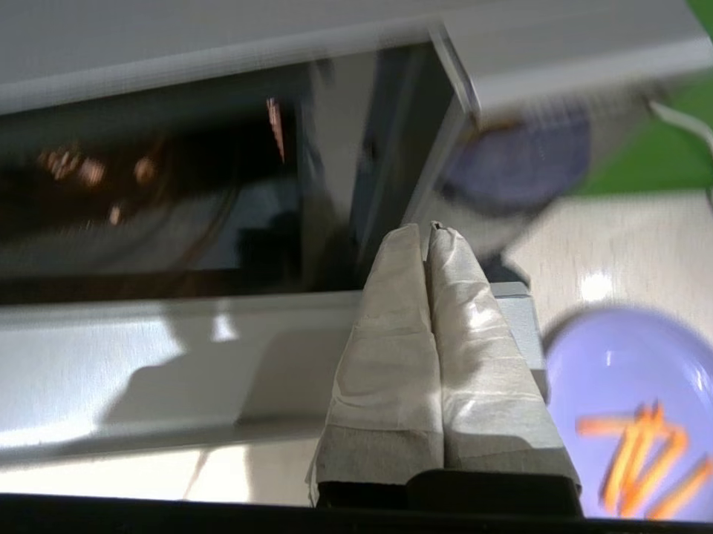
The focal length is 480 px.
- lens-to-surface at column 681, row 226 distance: 0.476 m
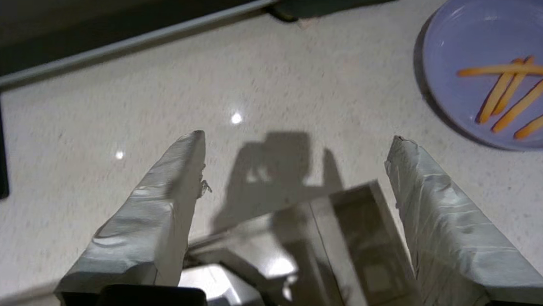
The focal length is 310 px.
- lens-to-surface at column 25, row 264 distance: 0.318 m
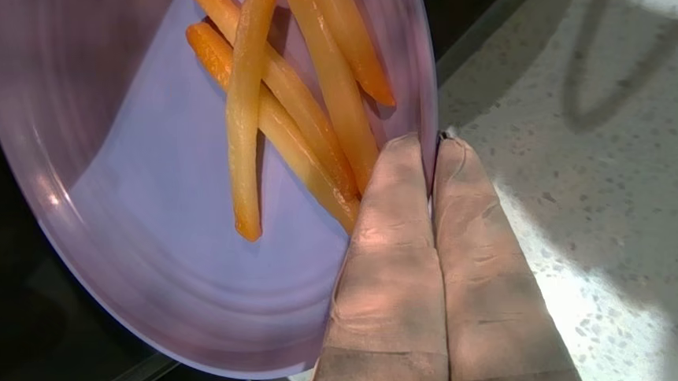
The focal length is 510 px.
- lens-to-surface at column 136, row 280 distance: 0.199 m
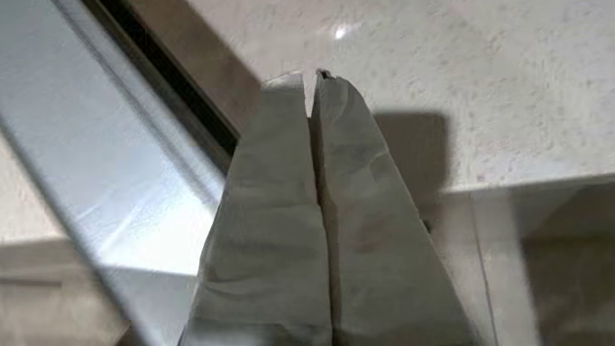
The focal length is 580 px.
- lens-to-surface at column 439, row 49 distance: 0.406 m
